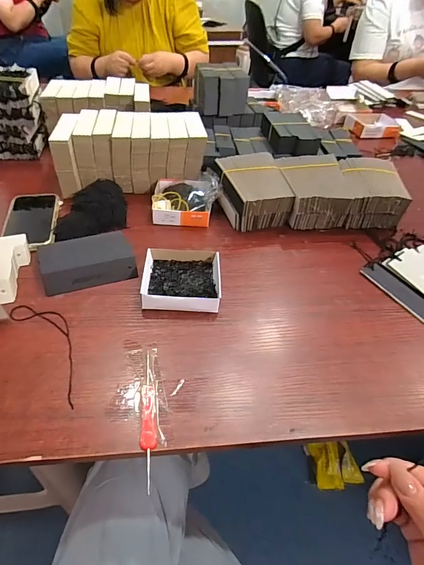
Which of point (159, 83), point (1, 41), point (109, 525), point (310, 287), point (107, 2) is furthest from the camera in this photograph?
point (1, 41)

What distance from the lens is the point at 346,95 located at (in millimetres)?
1055

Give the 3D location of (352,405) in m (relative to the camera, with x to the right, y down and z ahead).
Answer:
(0.150, 0.132, 0.368)

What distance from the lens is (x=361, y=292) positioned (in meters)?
0.502

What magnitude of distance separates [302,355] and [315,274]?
0.516 feet

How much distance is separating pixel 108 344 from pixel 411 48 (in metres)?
1.768

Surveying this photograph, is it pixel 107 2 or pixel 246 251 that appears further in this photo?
pixel 107 2

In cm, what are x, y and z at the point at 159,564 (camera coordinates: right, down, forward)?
(-5.9, 32.1, 36.6)

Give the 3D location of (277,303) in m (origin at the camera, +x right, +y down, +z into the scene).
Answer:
(0.091, 0.030, 0.484)

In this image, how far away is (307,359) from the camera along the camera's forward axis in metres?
0.410

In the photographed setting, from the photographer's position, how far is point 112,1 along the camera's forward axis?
1.216 metres

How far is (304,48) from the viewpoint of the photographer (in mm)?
2143

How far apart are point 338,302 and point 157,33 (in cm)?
128.9

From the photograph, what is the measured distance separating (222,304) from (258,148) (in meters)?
0.362

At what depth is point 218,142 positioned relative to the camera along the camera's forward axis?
2.209 ft

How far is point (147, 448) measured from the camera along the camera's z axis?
0.312 m

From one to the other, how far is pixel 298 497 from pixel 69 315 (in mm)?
883

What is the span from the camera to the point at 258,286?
50.5cm

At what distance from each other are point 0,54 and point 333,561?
2770 millimetres

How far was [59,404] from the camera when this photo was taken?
0.337m

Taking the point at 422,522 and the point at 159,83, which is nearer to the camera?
the point at 422,522

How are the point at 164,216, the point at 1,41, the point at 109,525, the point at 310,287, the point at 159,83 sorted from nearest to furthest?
the point at 109,525, the point at 310,287, the point at 164,216, the point at 159,83, the point at 1,41

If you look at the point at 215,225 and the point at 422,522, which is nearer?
the point at 422,522
